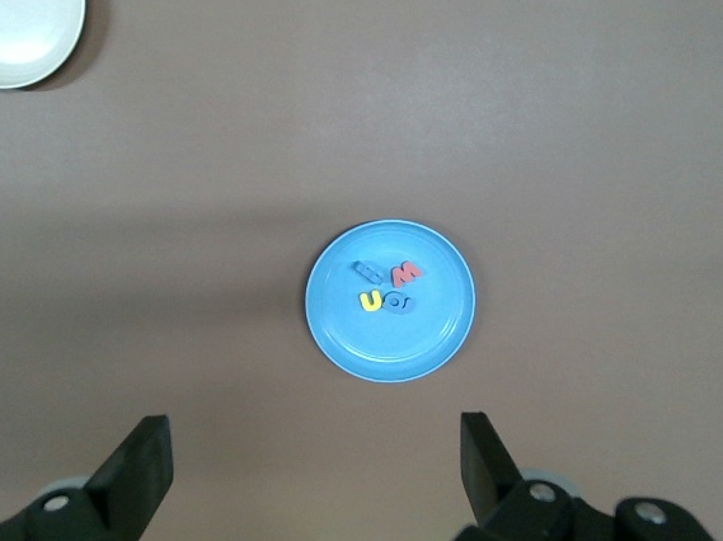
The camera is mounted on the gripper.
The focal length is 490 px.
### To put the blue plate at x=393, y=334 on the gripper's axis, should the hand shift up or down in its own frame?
down

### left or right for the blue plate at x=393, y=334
right

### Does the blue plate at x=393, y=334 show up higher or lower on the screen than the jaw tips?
higher

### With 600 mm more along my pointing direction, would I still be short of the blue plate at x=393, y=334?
no

